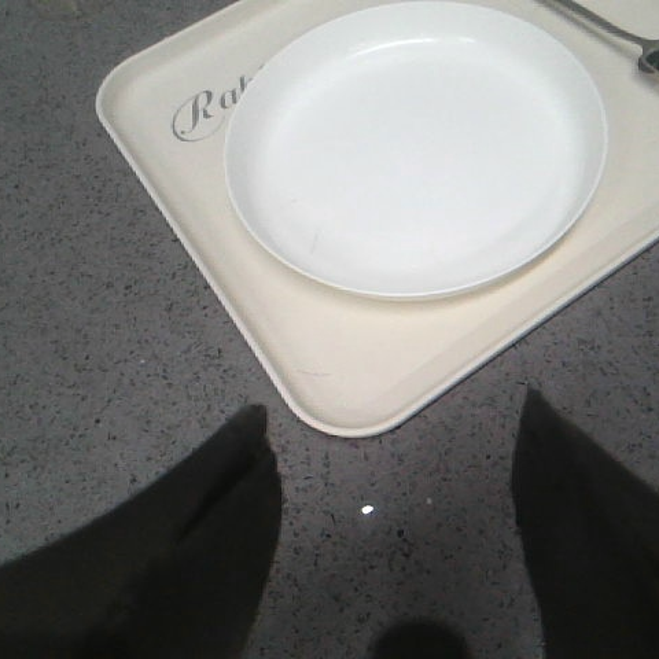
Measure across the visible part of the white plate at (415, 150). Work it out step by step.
Physical span ≈ 18.1 cm
Opposite edges: (225, 149), (604, 149)
Span in the image = 604 - 225 = 379 px
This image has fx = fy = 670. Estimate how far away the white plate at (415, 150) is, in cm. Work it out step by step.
Distance = focal length · physical span / span in the image = 670 · 18.1 / 379 = 32.0 cm
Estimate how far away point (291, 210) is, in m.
0.329
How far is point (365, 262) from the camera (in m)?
0.310
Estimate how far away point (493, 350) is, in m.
0.277
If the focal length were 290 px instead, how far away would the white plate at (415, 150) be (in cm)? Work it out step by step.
Distance = focal length · physical span / span in the image = 290 · 18.1 / 379 = 13.8 cm
